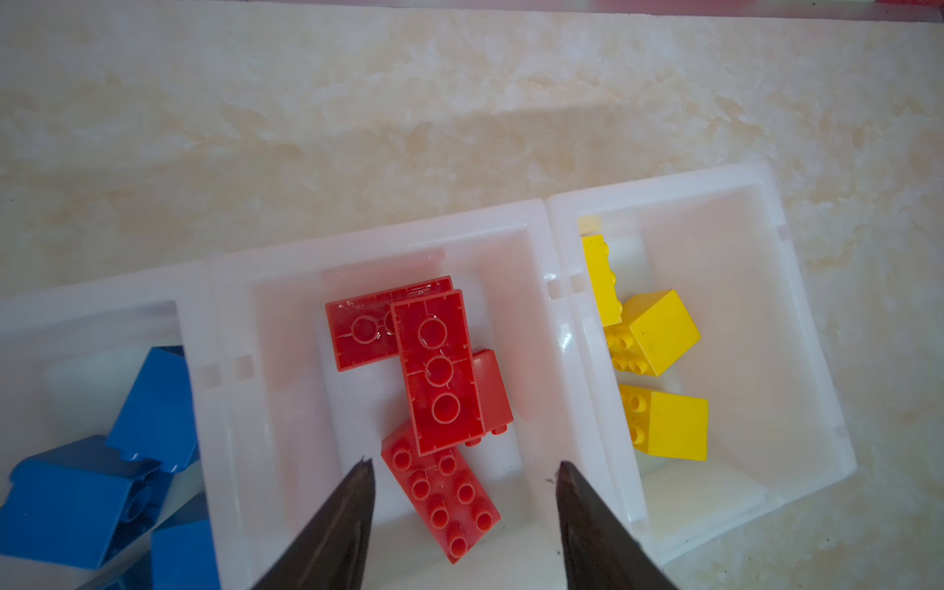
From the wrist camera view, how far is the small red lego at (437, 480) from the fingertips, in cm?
Estimated at 8.4 cm.

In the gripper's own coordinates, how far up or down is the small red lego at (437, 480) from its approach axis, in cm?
The gripper's vertical error to the small red lego at (437, 480), expressed in its own frame, is 6.9 cm down.

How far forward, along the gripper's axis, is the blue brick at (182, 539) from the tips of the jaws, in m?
I'd say 0.018 m.

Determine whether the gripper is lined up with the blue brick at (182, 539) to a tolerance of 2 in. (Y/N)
N.

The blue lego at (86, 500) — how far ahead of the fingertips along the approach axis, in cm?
It's 2.2 cm.

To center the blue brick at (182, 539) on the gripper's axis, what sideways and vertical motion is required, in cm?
The in-plane displacement from the gripper axis to the blue brick at (182, 539) amounts to 11.5 cm left and 5.8 cm down.

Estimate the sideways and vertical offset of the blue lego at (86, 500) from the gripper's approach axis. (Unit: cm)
To center the blue lego at (86, 500) on the tool axis, the gripper moves 14.9 cm left and 4.1 cm down.

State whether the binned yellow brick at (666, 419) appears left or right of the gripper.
Right, that's it.

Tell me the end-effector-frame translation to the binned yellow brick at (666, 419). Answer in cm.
Go 11.3 cm right, 5.5 cm down and 7.1 cm forward.

